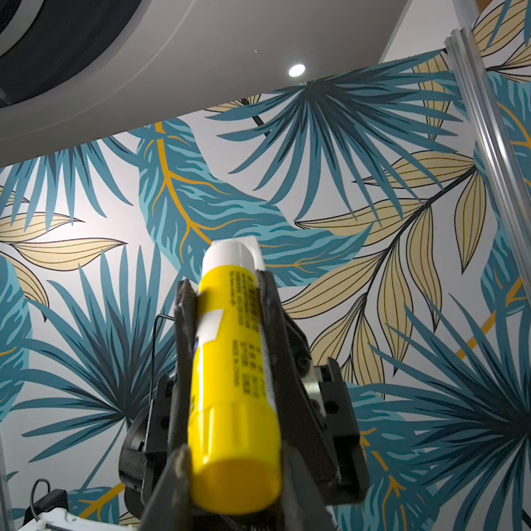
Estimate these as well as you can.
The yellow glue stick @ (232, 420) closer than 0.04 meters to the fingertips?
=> Yes.
